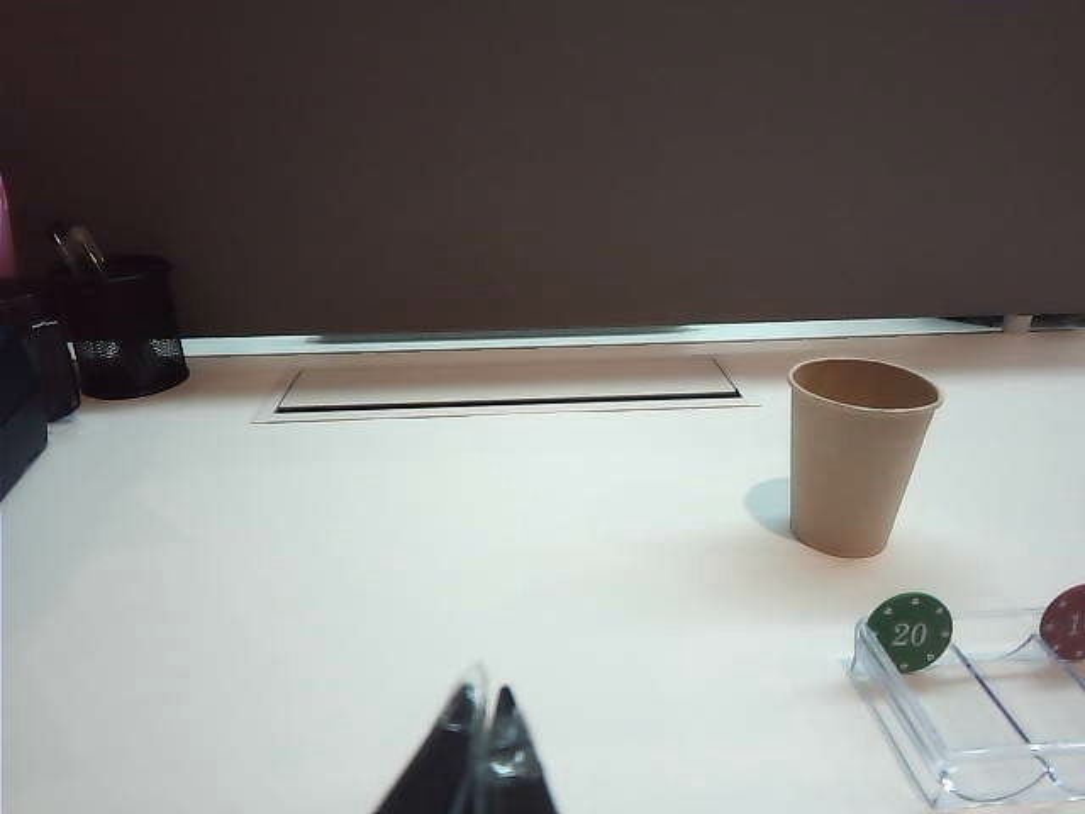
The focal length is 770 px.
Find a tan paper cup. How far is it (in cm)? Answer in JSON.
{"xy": [860, 411], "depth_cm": 37.5}
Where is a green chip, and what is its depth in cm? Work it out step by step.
Location: (909, 623)
Edge pixels: (883, 648), (945, 607)
Span in pixels = √((945 - 883)² + (648 - 607)²) = 74 px
True span ≈ 3.1 cm
Depth = focal length · true span / span in pixels = 770 · 3.1 / 74 = 32.3 cm
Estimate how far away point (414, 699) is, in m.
0.33
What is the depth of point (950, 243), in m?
0.71
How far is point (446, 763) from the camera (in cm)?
8.1
